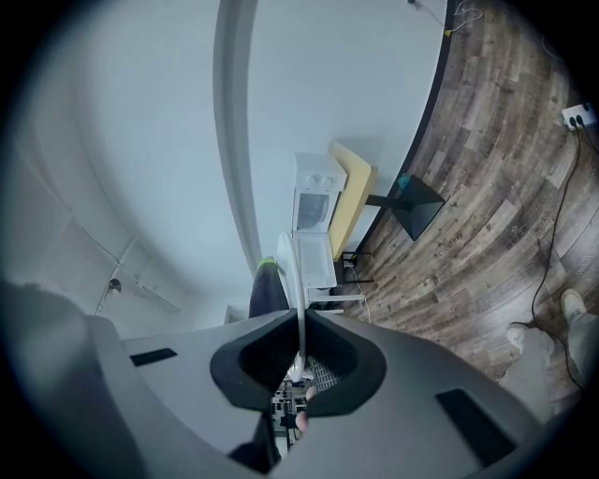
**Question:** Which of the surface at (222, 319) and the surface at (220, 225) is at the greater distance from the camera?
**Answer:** The surface at (222, 319) is more distant.

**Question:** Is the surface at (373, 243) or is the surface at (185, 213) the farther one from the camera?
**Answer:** The farther one is the surface at (373, 243).

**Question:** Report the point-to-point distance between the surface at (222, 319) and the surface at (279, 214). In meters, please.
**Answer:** My estimate is 2.30 meters.

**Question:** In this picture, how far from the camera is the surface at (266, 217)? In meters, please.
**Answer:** Roughly 1.39 meters.

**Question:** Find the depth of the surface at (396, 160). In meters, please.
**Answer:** The depth is 0.99 meters.

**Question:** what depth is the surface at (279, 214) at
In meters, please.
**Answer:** 1.37 meters, roughly.

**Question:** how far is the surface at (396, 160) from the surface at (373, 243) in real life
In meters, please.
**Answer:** Around 0.93 meters.

